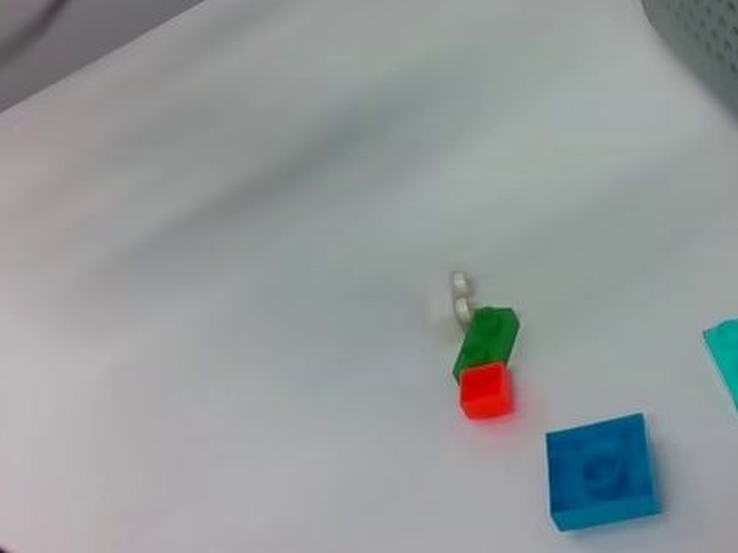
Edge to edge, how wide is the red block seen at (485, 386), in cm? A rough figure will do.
2 cm.
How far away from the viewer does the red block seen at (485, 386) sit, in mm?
379 mm.
